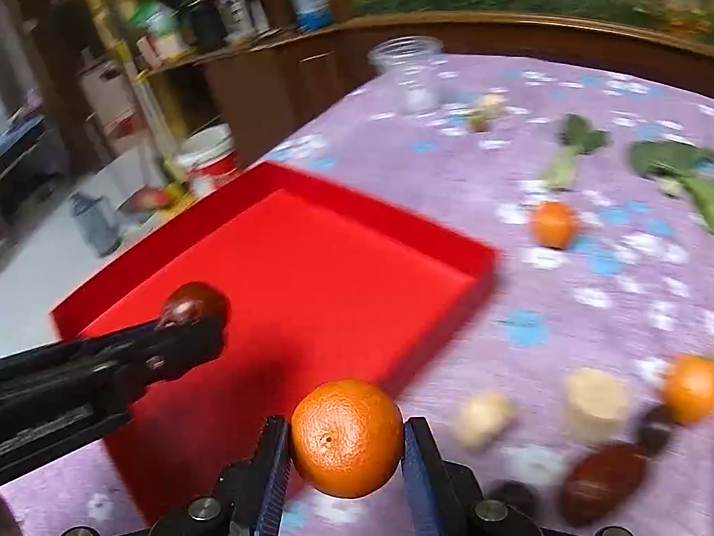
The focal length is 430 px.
[request] Which horizontal direction does the tray seen at (335, 269) take toward the purple flowered cloth seen at (650, 515) in this image, right or left? Return JSON.
[reply] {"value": "right"}
[request] Which horizontal direction does the small orange tangerine take toward the purple flowered cloth seen at (650, 515) in this image, right or left? Return JSON.
[reply] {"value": "right"}
[request] Can you tell whether the tray seen at (335, 269) is farther from the camera or closer to it than the purple flowered cloth seen at (650, 515)? Return JSON.
[reply] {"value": "farther"}
[request] Look at the small orange tangerine. Is the tray seen at (335, 269) closer to the camera than that, or farther? Return JSON.
[reply] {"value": "farther"}
[request] Is the purple flowered cloth seen at (650, 515) down or up from the tray seen at (335, 269), going by the image? Return JSON.
[reply] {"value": "down"}
[request] On the screen, which way vertically is the tray seen at (335, 269) from the small orange tangerine? Up or down? Return JSON.
[reply] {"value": "up"}
